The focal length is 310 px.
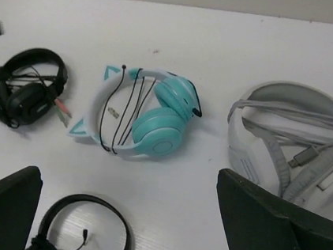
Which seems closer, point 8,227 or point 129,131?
point 8,227

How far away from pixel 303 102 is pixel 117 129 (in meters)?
0.323

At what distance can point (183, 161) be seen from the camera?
1.753 feet

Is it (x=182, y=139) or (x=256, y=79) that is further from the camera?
(x=256, y=79)

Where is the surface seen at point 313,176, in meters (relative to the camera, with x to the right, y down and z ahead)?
(0.183, 0.065, 0.402)

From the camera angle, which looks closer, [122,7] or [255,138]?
[255,138]

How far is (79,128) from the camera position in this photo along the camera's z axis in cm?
56.7

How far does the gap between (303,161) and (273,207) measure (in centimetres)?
44.8

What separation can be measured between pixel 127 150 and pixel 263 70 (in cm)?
30.4

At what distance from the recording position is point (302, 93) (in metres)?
0.527

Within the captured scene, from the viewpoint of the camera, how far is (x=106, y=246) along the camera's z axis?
1.546ft

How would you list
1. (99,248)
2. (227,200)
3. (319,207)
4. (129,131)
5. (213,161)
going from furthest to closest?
(129,131) > (213,161) > (99,248) > (319,207) > (227,200)

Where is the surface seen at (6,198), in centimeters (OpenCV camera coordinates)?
(-5.8, 2.6, 10.6)

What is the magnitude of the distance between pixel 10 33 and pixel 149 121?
0.495m

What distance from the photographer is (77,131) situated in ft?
1.851

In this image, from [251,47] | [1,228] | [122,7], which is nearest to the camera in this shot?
[1,228]

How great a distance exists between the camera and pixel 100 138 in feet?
1.814

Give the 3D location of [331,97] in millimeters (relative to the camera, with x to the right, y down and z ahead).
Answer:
(262, -44, 519)

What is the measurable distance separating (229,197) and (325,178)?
0.317m

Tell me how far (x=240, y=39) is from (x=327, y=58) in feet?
0.547

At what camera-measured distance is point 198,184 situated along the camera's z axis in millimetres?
512

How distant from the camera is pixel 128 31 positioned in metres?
0.700

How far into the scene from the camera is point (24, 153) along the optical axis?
1.867 feet
